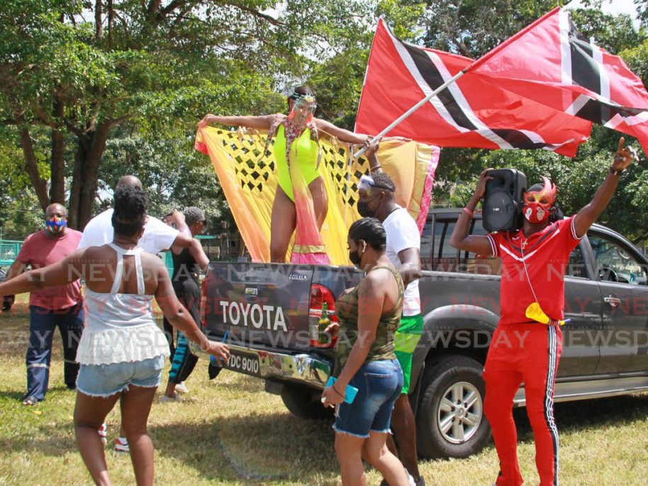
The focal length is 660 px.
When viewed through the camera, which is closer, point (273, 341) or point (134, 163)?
point (273, 341)

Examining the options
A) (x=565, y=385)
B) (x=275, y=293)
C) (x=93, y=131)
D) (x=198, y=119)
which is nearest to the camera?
(x=275, y=293)

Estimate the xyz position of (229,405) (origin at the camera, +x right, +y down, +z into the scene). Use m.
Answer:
(-0.89, 1.52, 6.23)

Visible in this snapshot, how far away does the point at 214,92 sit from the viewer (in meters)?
12.0

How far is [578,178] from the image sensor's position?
48.8ft

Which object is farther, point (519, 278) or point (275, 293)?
point (275, 293)

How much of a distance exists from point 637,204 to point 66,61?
1103cm

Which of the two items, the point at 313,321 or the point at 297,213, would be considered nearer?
the point at 313,321

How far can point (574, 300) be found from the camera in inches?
210

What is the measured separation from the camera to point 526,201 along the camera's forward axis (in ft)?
12.8

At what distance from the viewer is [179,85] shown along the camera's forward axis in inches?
508

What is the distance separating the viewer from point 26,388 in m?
6.81

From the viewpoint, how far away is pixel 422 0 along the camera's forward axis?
67.8 ft

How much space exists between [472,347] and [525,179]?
150 centimetres

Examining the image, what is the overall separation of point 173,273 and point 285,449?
2.28 metres

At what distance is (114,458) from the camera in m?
4.67

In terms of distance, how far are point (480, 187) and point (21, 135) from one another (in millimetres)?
13950

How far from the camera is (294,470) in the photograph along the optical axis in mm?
4544

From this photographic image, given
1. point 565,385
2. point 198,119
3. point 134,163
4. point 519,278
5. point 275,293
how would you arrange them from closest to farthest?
point 519,278 → point 275,293 → point 565,385 → point 198,119 → point 134,163

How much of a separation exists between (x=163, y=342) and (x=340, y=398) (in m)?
0.95

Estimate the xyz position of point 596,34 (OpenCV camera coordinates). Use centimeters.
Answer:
(827, -633, 2010)

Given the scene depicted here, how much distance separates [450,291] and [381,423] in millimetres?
1591

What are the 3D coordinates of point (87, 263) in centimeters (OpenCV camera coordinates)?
(-116, 10, 327)
